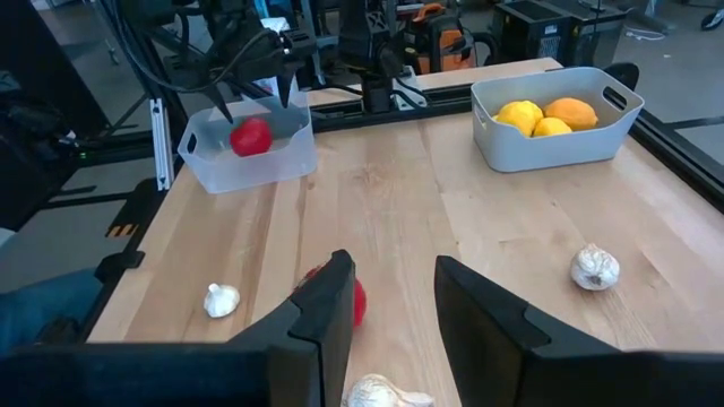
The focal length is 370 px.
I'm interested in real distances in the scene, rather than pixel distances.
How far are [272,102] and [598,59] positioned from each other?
2.08 meters

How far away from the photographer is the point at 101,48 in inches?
159.83

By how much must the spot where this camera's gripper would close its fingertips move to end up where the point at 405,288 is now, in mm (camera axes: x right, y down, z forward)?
(34, 70, 284)

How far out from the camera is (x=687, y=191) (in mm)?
445

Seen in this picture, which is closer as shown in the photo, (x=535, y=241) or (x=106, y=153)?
(x=535, y=241)

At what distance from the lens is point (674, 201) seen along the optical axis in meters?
0.43

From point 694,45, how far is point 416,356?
350.0cm

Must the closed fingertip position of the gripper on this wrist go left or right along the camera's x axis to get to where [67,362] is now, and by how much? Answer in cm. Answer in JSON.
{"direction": "left", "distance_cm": 3.9}

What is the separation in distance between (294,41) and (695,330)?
515 millimetres

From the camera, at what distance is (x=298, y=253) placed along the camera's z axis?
17.77 inches

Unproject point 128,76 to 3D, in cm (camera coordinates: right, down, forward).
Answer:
(-231.4, -127.5, 356.6)

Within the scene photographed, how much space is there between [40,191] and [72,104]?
0.66m

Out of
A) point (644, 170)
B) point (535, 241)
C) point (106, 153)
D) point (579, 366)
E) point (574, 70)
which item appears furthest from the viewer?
point (106, 153)

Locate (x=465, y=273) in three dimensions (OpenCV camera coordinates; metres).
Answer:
(0.025, 0.017, 0.092)

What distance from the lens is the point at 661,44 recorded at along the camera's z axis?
2.71 meters

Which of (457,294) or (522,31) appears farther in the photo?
(522,31)

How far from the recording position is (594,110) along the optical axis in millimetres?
547

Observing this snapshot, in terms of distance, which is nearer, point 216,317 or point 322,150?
point 216,317

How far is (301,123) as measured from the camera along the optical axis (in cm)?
62.8

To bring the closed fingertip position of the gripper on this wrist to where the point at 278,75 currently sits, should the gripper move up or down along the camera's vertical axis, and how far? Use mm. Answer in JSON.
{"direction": "up", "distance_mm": 192}

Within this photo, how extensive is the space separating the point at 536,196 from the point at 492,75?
38.0 centimetres

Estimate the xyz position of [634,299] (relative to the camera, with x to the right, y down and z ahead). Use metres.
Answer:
(0.260, 0.090, 0.350)

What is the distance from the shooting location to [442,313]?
9.7 cm

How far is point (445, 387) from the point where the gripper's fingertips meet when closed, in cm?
25.2

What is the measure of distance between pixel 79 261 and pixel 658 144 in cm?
227.0

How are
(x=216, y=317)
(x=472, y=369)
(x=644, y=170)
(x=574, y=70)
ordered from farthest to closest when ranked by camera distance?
(x=574, y=70), (x=644, y=170), (x=216, y=317), (x=472, y=369)

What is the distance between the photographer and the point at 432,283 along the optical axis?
393 mm
